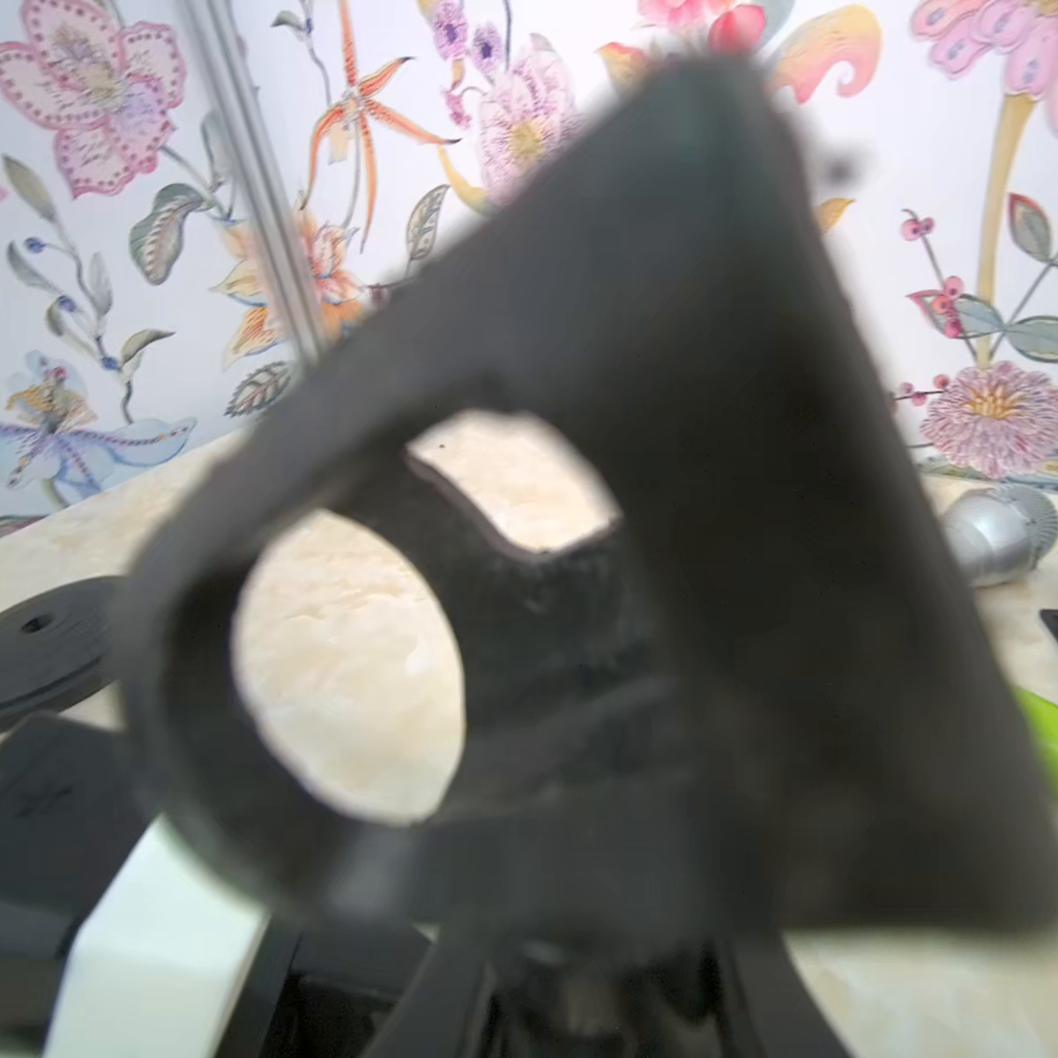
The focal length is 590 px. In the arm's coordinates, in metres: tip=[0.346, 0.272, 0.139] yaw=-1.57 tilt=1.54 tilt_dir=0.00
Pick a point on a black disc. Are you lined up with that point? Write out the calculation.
Black disc: pixel (25, 666)
Spot straight below the gripper: below the picture
Gap right in the picture ≈ -0.328 m
Gap up in the picture ≈ 0.182 m
Picture right, in the arm's axes = (cos(yaw), sin(yaw)) = (cos(-1.57), sin(-1.57)) = (0.001, -1.000)
Picture up, in the arm's axes = (-sin(yaw), cos(yaw)) = (1.000, 0.001)
Move = gap right × picture right + gap up × picture up = -0.328 × (0.001, -1.000) + 0.182 × (1.000, 0.001) = (0.182, 0.328) m
New position = tip + move = (0.346, 0.272) + (0.182, 0.328) = (0.528, 0.600) m
Length of the move = √(0.182² + 0.328²) = 0.375 m
Lined up (within 0.02 m)? 0.375 ≥ 0.02, so no
